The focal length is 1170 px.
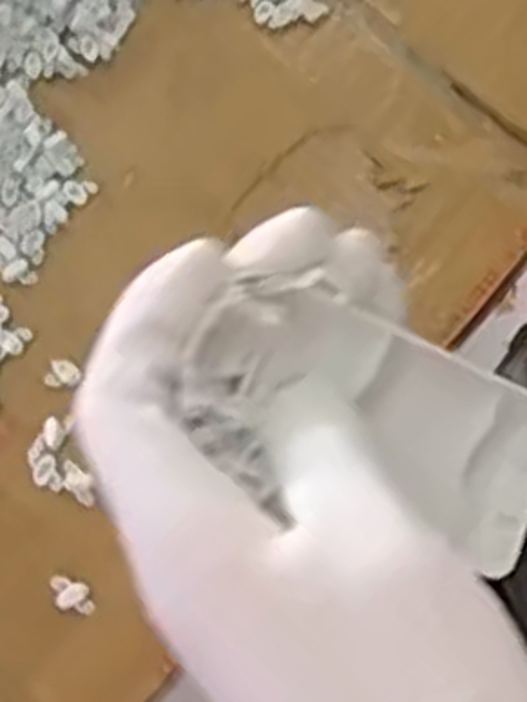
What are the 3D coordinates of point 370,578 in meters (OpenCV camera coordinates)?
(0.021, 0.044, 0.238)

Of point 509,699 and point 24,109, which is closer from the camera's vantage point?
point 509,699

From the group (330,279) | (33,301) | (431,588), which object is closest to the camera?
(431,588)

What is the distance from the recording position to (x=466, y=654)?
23.7 centimetres

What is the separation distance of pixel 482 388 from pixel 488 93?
0.460 feet

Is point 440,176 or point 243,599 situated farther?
point 440,176

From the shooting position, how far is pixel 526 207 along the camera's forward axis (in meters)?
0.387

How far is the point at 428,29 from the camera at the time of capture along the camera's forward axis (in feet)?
1.309

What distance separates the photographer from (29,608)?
0.353 meters

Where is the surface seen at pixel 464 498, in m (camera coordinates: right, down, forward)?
(0.050, 0.036, 0.298)

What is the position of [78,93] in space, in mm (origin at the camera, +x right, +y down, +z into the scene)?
(-63, -87, 389)

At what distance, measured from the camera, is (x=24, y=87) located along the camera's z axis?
0.387 meters

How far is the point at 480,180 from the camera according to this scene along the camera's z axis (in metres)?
0.387

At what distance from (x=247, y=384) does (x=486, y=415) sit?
0.062 meters

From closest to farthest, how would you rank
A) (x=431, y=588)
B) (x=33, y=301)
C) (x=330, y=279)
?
(x=431, y=588) → (x=330, y=279) → (x=33, y=301)

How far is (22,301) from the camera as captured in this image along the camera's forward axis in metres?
0.372

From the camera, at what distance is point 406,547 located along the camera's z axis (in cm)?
24.2

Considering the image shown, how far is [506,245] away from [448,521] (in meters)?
0.119

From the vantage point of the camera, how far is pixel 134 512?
249 millimetres

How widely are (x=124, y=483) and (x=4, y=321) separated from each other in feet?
0.439

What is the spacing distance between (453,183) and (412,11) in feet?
0.214

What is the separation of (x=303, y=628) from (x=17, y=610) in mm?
140
